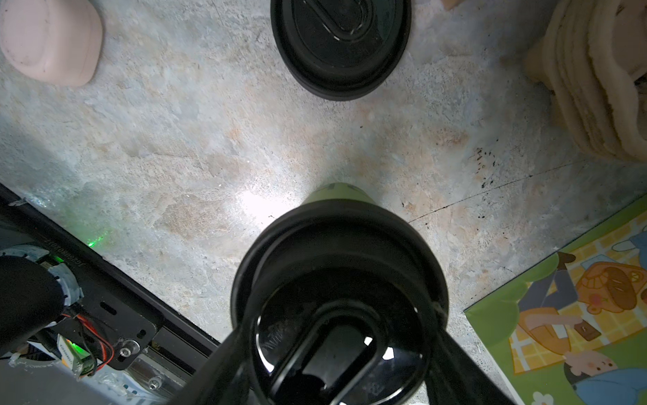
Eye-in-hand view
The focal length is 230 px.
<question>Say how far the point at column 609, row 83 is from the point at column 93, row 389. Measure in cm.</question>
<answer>46.5 centimeters</answer>
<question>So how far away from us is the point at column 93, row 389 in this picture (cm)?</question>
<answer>25.9 centimeters</answer>
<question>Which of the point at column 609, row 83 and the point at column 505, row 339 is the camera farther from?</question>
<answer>the point at column 505, row 339</answer>
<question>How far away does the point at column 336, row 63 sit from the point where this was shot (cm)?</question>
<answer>14.3 centimeters</answer>
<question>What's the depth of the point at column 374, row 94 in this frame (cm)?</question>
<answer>17.3 centimeters</answer>
